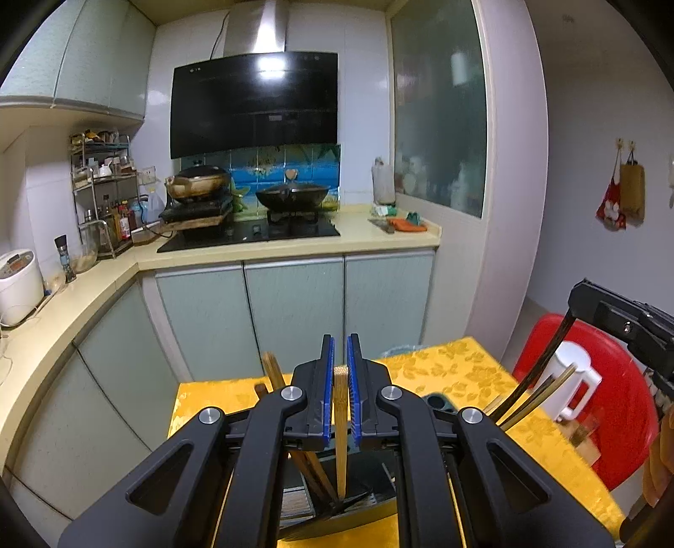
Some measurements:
- Am I right that the spot at (407,298) is closer to the camera than the spot at (148,286), or not? Reply YES or NO.
= NO
- Taking the spot at (517,100) as the reference, how far behind it is the spot at (333,149) in depth in centimetres? Digits only.
= 75
- Which object lies further away from the lens, the spot at (247,248) or the spot at (300,232)?
= spot at (300,232)
